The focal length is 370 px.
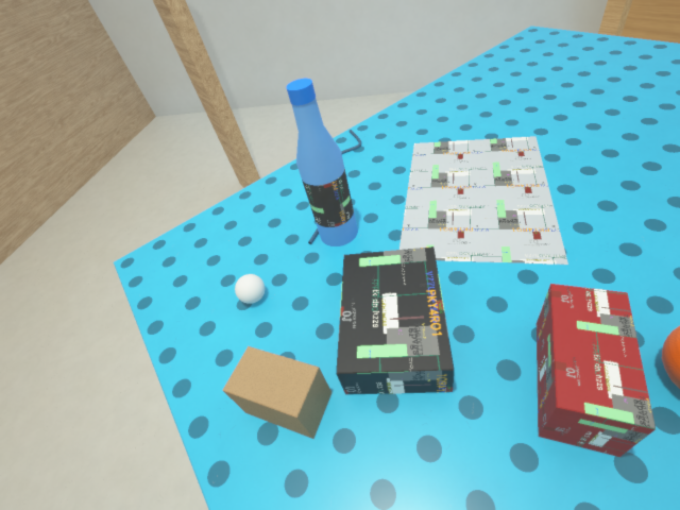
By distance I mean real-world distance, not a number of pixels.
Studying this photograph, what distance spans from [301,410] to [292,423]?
30 mm

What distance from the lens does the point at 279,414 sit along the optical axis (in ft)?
1.13

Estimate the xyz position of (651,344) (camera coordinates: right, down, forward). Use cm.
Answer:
(31.6, 9.1, 37.0)

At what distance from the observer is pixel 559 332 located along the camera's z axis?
0.32 metres

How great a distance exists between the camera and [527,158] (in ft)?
1.99

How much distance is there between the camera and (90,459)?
1341mm

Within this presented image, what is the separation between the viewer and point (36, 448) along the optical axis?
1.41m

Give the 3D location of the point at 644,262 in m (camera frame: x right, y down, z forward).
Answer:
(0.361, 0.009, 0.434)

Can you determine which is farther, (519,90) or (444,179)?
(519,90)

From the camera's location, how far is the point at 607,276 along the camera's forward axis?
0.43 m

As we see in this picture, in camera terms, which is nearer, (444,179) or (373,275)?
(373,275)

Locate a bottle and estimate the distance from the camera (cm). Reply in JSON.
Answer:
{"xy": [321, 169], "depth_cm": 45.2}

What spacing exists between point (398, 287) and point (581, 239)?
0.856 ft

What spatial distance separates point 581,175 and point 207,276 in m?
0.59

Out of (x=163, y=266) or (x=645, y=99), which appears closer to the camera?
(x=163, y=266)

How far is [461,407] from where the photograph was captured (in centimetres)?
36.4

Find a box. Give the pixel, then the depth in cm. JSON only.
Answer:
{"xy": [591, 371], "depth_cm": 29.4}

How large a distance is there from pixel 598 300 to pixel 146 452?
1.52 metres

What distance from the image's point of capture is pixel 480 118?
71.6cm
